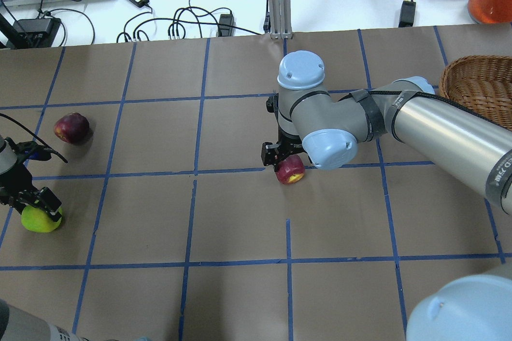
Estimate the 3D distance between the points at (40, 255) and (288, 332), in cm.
63.0
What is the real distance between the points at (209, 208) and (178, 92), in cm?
38.2
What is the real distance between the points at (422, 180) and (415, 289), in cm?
26.8
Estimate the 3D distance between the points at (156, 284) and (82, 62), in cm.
77.2
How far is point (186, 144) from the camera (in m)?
0.936
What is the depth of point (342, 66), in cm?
101.2
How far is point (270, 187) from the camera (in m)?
0.862
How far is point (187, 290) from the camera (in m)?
0.771
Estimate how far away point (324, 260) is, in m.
0.779
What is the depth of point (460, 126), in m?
0.399
